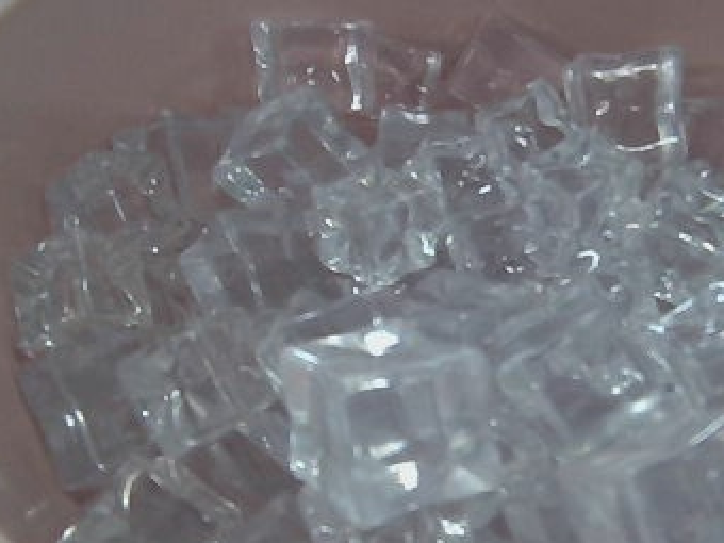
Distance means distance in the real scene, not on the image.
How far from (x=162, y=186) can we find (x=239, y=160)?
0.016m

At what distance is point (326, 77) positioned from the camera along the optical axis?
0.774 feet

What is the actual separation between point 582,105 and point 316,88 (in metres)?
0.062

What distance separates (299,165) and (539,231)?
51 mm

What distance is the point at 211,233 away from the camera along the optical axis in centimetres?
19.1

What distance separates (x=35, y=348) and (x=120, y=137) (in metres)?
0.057

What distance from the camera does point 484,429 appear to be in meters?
0.139

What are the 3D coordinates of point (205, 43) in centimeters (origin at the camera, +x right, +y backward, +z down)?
(-3.5, -23.2, -5.2)

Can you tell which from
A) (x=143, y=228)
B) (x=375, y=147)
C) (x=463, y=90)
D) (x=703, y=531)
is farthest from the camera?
(x=463, y=90)

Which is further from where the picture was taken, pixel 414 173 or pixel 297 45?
pixel 297 45

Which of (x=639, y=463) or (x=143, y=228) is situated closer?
(x=639, y=463)

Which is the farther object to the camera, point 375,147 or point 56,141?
point 375,147

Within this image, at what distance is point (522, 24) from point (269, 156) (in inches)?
3.32

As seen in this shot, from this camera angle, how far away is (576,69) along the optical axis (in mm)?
222

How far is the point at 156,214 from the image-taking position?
19.8 centimetres

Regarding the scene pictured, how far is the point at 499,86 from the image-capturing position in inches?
9.66

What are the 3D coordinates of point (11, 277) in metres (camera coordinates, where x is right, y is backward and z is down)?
(-0.061, -0.178, 0.001)

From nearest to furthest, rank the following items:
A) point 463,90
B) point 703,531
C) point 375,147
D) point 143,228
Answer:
point 703,531 → point 143,228 → point 375,147 → point 463,90

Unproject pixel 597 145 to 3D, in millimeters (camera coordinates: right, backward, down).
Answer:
(49, -204, -26)

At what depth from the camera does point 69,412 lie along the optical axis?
0.523 feet

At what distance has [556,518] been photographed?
0.454ft

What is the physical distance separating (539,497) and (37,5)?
0.446 feet

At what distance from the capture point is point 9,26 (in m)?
0.193
